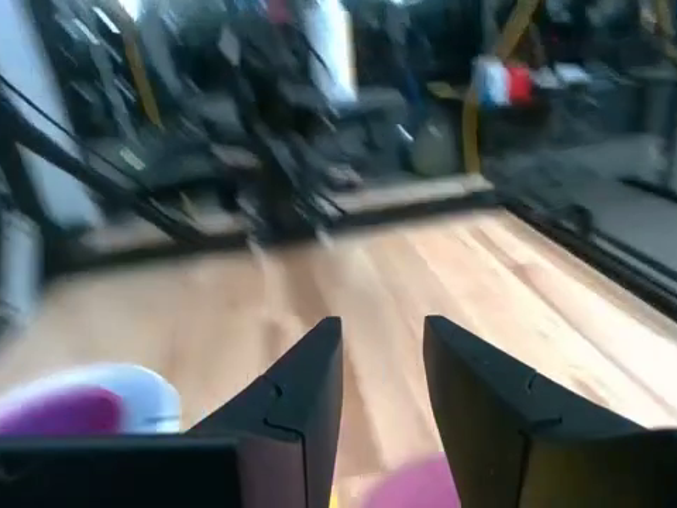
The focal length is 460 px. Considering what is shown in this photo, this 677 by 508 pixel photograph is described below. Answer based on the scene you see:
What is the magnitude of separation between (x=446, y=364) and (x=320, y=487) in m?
0.03

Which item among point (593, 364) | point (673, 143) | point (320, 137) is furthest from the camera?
point (673, 143)

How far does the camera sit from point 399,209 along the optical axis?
0.77 m

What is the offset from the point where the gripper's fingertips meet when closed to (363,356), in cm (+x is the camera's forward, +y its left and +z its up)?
(34.4, -1.3, -8.2)

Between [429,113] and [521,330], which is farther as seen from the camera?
[429,113]

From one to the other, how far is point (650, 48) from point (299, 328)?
11.111ft

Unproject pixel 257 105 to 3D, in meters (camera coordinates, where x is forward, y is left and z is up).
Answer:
(0.560, 0.099, 0.182)

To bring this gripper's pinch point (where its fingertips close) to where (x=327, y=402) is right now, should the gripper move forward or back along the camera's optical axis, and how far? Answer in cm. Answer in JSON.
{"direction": "back", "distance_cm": 3.4}

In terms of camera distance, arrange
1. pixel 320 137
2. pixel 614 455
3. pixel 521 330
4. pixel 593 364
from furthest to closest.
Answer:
1. pixel 320 137
2. pixel 521 330
3. pixel 593 364
4. pixel 614 455

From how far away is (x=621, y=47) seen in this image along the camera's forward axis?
281.1cm

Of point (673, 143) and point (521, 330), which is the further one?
point (673, 143)

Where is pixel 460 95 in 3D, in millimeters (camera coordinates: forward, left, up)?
(2756, -739, 959)

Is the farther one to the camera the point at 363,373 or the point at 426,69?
the point at 426,69

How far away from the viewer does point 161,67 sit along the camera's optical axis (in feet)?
7.68

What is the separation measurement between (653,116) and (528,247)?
3475 millimetres

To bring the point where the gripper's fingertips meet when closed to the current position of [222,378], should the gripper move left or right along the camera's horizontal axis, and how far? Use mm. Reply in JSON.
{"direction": "left", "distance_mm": 124}

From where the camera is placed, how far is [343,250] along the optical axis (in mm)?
689

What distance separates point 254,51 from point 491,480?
572mm

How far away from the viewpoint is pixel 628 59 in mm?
2845

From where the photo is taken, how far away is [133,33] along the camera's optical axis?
2.27 m

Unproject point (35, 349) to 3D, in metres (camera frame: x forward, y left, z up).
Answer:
(0.524, 0.347, -0.109)

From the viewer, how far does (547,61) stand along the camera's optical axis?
2733 mm

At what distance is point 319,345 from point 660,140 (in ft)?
13.18

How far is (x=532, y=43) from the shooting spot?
269.2cm

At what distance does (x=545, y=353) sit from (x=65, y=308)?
1.915 ft

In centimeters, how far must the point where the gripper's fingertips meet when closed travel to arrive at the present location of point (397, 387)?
31.8

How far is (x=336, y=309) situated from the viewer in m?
0.54
